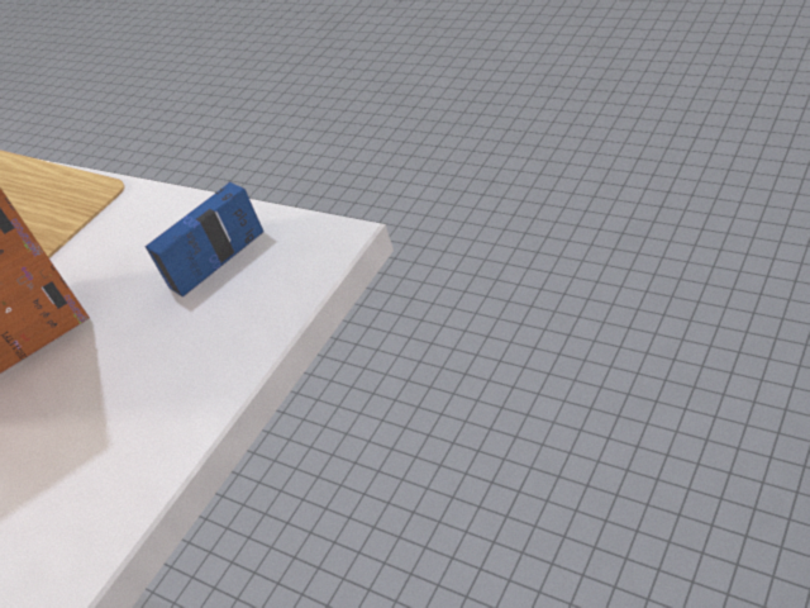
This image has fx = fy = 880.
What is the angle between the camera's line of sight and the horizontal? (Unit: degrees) 43
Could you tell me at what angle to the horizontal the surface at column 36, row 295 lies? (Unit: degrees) 90
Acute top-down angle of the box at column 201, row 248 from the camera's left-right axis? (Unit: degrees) 47
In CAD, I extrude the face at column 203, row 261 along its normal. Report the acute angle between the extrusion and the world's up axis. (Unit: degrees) 90
